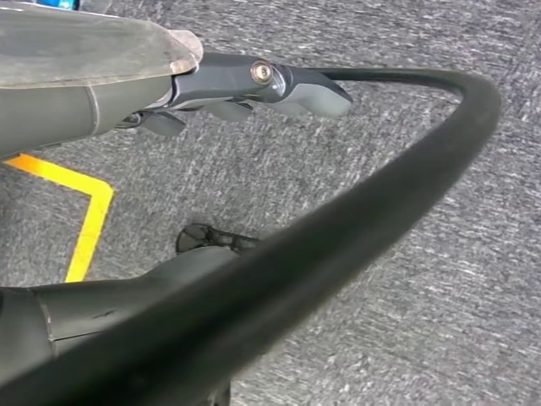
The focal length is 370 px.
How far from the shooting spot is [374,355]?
478mm

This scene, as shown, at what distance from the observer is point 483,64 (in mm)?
406

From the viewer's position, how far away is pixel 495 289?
44.2cm

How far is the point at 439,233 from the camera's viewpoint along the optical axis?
0.44 metres

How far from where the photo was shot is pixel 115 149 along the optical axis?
0.51 m

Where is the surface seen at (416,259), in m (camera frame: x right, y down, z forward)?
(0.171, 0.067, 0.452)

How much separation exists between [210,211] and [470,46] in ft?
1.14

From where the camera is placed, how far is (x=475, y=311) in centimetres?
44.9

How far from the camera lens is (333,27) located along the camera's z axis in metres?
0.43

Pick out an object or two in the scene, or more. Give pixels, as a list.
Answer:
- black cable (351, 244)

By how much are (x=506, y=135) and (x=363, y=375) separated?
13.01 inches

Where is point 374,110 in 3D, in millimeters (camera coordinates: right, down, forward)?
(116, -105, 430)

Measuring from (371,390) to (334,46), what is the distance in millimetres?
429

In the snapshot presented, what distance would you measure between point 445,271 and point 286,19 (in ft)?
1.15

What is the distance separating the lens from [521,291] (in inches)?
17.23
